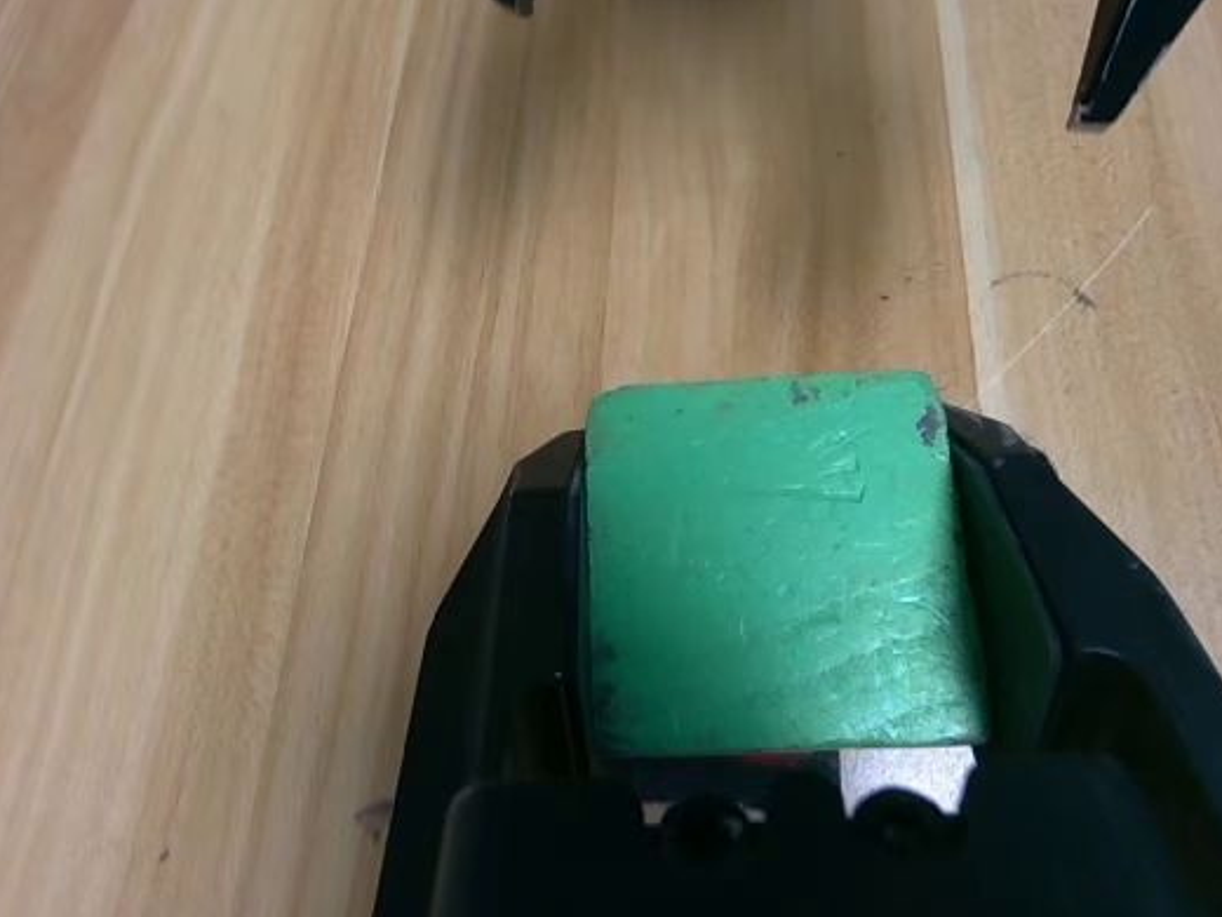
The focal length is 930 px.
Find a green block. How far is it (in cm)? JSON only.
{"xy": [779, 598], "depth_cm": 10.6}
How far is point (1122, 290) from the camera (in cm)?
20.4
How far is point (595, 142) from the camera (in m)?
0.222
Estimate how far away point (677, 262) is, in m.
0.211
